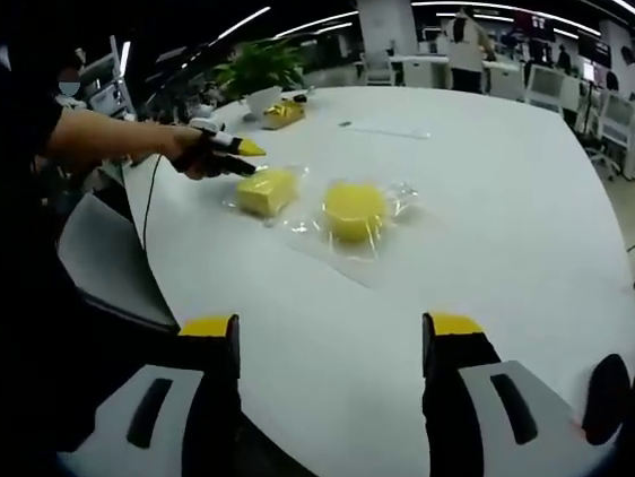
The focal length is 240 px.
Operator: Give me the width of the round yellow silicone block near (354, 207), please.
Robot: Approx. 7.2 cm
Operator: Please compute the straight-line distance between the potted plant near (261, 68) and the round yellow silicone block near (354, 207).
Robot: Approx. 77.4 cm
